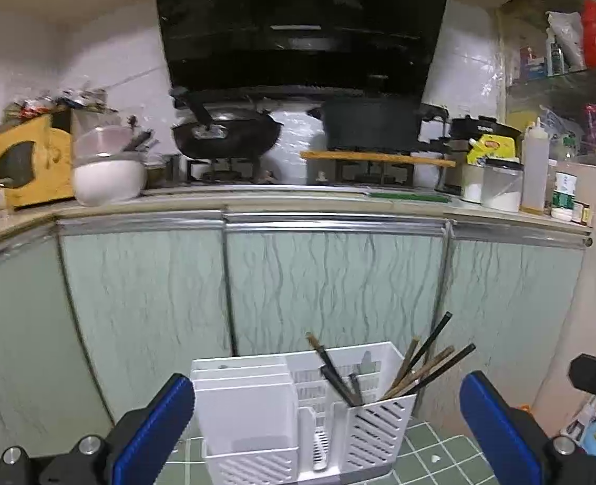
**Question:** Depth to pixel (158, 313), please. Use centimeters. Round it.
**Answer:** The camera sees pixel (158, 313) at a depth of 68 centimeters.

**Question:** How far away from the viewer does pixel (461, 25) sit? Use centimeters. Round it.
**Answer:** Pixel (461, 25) lies at roughly 97 centimeters from the camera.

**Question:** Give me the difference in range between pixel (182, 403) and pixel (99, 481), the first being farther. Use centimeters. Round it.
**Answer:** Relative to the camera, pixel (182, 403) is deeper than pixel (99, 481) by 5 centimeters.

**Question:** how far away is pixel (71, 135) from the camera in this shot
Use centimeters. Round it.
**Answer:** In this image, the depth of pixel (71, 135) is roughly 77 centimeters.

